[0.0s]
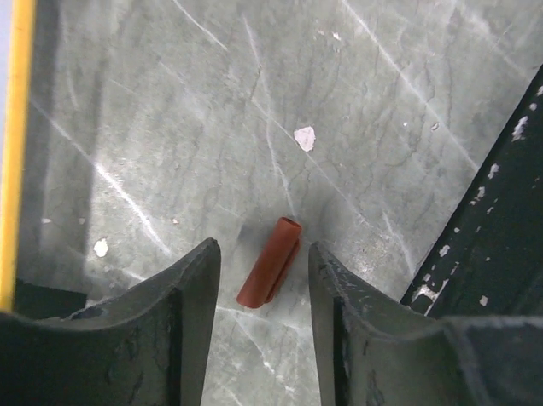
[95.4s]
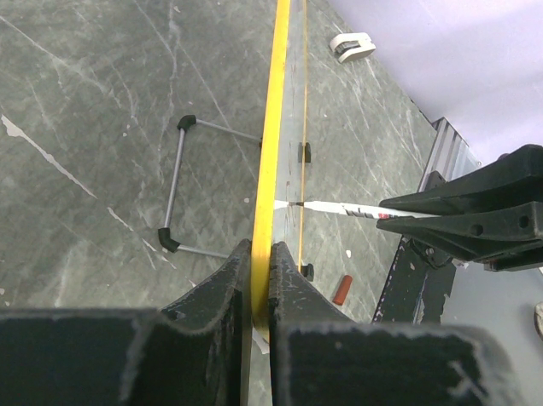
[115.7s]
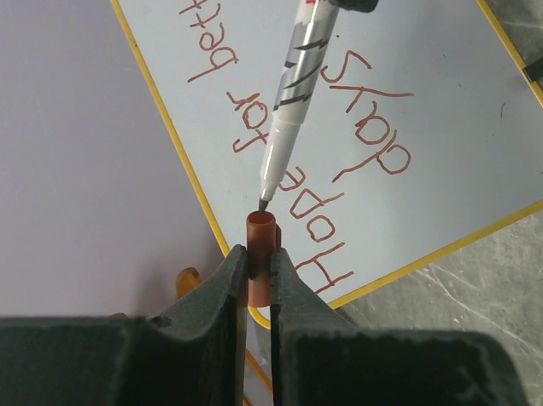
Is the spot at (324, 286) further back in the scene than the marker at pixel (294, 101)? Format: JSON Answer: {"result": true}
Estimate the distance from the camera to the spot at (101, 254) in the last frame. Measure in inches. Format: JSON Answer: {"result_in": 26.2}
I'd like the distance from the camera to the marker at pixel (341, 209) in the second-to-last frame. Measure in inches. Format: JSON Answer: {"result_in": 11.7}
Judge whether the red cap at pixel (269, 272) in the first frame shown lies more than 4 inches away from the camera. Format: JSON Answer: {"result": true}
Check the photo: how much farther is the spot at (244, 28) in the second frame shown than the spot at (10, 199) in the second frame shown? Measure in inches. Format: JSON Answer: {"result_in": 9.4}
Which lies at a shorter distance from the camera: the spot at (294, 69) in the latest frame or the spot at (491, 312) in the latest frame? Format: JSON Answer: {"result": "spot at (294, 69) in the latest frame"}
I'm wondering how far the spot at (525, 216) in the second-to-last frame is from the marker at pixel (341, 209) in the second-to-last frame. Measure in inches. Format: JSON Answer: {"result_in": 5.0}
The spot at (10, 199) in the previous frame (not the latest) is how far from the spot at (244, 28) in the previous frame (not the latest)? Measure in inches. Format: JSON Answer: {"result_in": 15.0}
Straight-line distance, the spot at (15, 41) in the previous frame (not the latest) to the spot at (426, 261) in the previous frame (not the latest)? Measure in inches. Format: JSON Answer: {"result_in": 22.8}
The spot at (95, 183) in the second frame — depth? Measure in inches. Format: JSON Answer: {"result_in": 13.0}
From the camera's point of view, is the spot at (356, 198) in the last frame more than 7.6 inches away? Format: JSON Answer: {"result": true}
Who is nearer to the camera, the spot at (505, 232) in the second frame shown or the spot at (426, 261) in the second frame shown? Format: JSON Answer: {"result": "spot at (505, 232) in the second frame shown"}
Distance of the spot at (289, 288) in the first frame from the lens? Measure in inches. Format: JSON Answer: {"result_in": 6.7}
